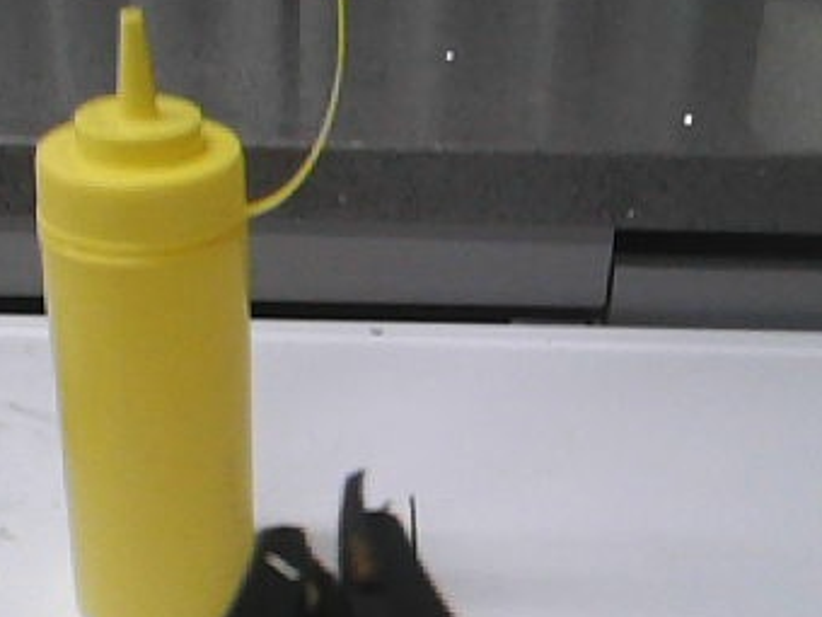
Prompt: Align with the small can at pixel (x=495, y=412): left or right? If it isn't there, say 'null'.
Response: null

